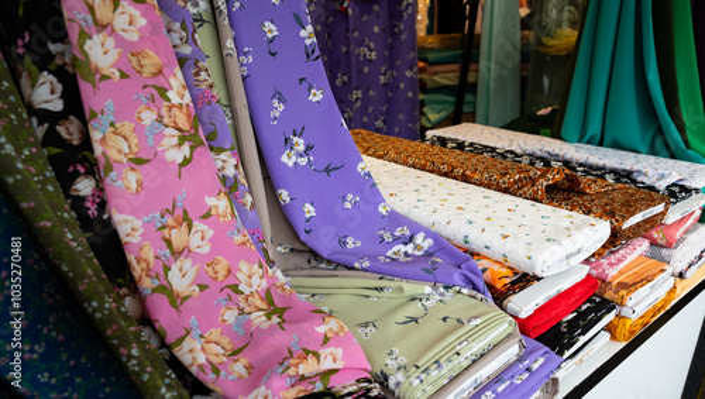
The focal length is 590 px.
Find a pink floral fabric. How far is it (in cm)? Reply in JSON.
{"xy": [616, 258], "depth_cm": 122.2}
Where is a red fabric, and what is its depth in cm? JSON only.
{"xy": [557, 308], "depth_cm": 104.9}
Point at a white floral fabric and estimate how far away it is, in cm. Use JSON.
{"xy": [491, 219], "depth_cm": 113.4}
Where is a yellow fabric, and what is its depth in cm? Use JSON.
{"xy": [638, 324], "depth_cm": 119.9}
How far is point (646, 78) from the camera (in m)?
1.646
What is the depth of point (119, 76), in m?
0.774
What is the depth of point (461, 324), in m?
0.888
